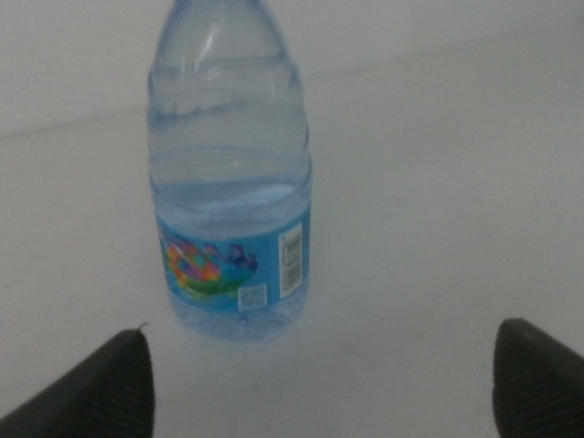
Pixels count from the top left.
Is the bottle leftward or rightward of the gripper?
Answer: left
Along the approach direction, how far is the bottle past the fingertips, in millimetres? Roughly is fine.
Answer: 102
